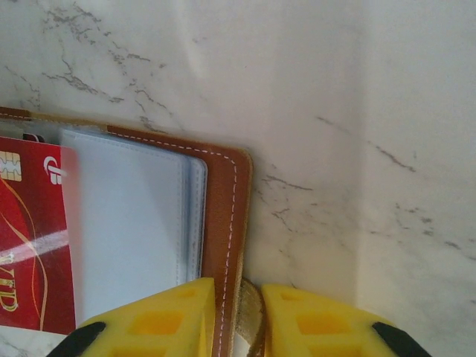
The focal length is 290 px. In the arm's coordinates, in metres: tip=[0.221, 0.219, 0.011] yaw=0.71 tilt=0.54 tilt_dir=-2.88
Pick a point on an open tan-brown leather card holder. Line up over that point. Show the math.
Open tan-brown leather card holder: pixel (224, 224)
Spot straight below the gripper: (239, 293)
Error right in the picture: about -0.003 m
Error up in the picture: about 0.025 m
Picture right, in the arm's axes = (cos(yaw), sin(yaw)) = (cos(0.71), sin(0.71)) = (0.758, 0.652)
Picture up, in the arm's axes = (-sin(yaw), cos(yaw)) = (-0.652, 0.758)
Move = error right * picture right + error up * picture up = -0.003 * (0.758, 0.652) + 0.025 * (-0.652, 0.758) = (-0.019, 0.017) m
New position = tip + move = (0.221, 0.219) + (-0.019, 0.017) = (0.202, 0.236) m
Distance to move = sqrt((-0.019)^2 + 0.017^2) = 0.025 m
Lined up already (within 0.02 m)? 0.025 >= 0.02, so no
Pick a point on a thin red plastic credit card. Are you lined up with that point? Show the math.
Thin red plastic credit card: pixel (33, 238)
Spot straight below the gripper: (239, 293)
Error right in the picture: about -0.086 m
Error up in the picture: about 0.008 m
Picture right, in the arm's axes = (cos(yaw), sin(yaw)) = (cos(0.71), sin(0.71)) = (0.758, 0.652)
Picture up, in the arm's axes = (-sin(yaw), cos(yaw)) = (-0.652, 0.758)
Move = error right * picture right + error up * picture up = -0.086 * (0.758, 0.652) + 0.008 * (-0.652, 0.758) = (-0.070, -0.050) m
New position = tip + move = (0.221, 0.219) + (-0.070, -0.050) = (0.151, 0.169) m
Distance to move = sqrt((-0.070)^2 + (-0.050)^2) = 0.086 m
Lined up (within 0.02 m)? 0.086 >= 0.02, so no
